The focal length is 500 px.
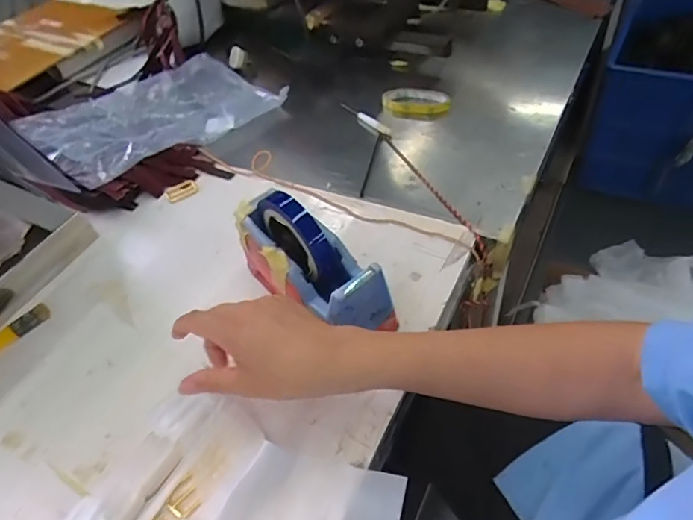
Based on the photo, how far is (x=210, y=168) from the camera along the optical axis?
765 millimetres

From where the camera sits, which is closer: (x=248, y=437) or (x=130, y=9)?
(x=248, y=437)

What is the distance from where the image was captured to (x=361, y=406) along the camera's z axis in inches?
18.73

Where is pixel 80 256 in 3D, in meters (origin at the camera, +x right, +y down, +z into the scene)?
(-0.353, -0.005, 0.668)

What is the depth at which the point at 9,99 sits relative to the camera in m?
0.85

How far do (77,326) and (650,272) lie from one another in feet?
3.19

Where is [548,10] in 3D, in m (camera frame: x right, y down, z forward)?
(0.409, -0.503, 1.001)

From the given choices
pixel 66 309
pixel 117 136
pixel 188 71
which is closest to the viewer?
pixel 66 309

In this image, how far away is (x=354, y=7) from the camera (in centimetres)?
89.3

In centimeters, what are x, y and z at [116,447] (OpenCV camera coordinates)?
(-22.2, 18.1, 48.4)

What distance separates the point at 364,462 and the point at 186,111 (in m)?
0.71

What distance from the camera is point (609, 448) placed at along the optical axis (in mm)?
488

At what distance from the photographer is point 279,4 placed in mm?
985

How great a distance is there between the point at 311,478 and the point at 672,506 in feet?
0.89

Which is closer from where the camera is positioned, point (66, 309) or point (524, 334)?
point (524, 334)

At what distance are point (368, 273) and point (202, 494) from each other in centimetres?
24.3

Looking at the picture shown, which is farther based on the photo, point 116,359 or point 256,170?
point 256,170

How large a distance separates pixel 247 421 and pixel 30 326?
31.6cm

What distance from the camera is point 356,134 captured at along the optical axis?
2.716 feet

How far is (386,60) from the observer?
93.1 centimetres

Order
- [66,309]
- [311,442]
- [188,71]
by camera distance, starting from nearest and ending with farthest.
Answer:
[311,442] < [66,309] < [188,71]

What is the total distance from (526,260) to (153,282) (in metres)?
1.04

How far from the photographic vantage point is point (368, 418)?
18.40 inches
